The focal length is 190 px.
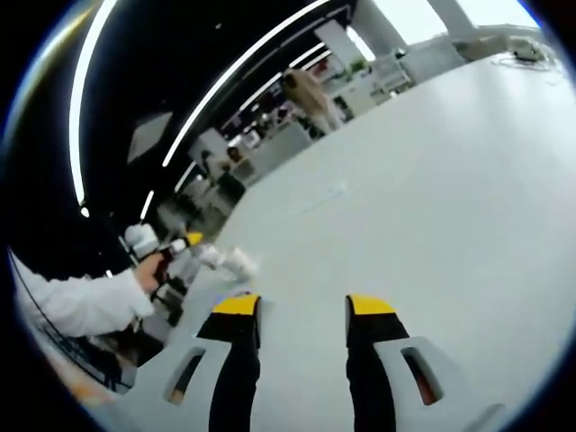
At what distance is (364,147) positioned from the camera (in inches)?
21.76

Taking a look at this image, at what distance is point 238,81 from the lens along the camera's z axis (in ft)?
14.010

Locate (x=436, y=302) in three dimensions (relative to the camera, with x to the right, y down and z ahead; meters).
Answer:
(0.156, 0.104, 0.154)

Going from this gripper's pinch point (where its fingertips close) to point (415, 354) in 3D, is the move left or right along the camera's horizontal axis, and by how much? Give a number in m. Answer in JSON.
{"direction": "right", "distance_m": 0.032}

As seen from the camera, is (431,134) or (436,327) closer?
(436,327)

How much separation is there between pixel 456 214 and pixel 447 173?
0.101 meters

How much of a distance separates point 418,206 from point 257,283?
1.210 ft

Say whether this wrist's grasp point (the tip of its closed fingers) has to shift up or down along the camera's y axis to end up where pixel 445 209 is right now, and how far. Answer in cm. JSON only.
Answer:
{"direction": "up", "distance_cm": 5.8}

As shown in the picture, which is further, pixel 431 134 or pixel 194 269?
pixel 194 269

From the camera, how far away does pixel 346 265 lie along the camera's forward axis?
0.954 feet

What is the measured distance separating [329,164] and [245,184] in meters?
2.562

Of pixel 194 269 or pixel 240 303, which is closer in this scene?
pixel 240 303

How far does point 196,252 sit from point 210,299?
18.5cm

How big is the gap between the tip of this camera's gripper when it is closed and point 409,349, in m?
0.085

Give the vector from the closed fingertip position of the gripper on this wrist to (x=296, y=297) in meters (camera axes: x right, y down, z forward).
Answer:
(-0.014, 0.096, 0.181)

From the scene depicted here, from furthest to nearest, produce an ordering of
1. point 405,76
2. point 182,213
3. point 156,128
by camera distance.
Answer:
point 182,213 → point 156,128 → point 405,76

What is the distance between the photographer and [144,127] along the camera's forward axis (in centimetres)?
214.6

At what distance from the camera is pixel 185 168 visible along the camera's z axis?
442.2 centimetres

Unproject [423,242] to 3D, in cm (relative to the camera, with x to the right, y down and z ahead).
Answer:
(17.4, 4.4, 22.2)

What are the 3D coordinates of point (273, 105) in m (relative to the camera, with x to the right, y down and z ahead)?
(-0.448, -1.884, 3.025)

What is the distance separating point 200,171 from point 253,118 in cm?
234.6

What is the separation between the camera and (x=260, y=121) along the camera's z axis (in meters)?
3.317

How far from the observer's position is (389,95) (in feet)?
7.955

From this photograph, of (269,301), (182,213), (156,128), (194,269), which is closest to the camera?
(269,301)

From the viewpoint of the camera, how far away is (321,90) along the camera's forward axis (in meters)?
2.283

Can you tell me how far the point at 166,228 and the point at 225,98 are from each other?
390.4 centimetres

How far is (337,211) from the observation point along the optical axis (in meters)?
0.414
